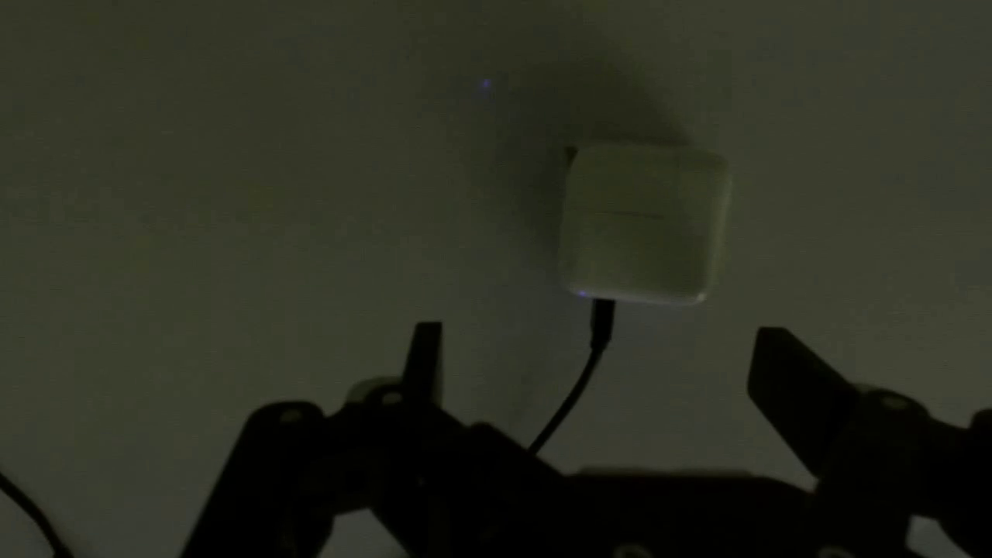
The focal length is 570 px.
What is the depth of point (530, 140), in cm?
18.5
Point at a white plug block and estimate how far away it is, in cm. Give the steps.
Pixel: (645, 191)
Opposite edges: (563, 213), (723, 232)
Apparent span = √((723 - 563)² + (232 - 213)²) = 161 px
Physical span ≈ 4.4 cm
Distance from the camera = focal length × physical span / apparent span = 570 × 4.4 / 161 = 15.6 cm
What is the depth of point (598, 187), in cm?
15.8
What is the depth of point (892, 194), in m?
0.18
